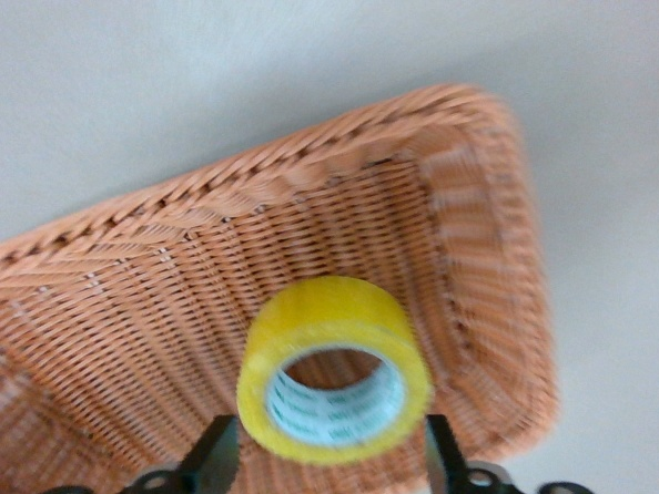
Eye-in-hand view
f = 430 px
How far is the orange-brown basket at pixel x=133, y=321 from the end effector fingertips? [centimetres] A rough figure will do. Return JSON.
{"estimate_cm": 16}

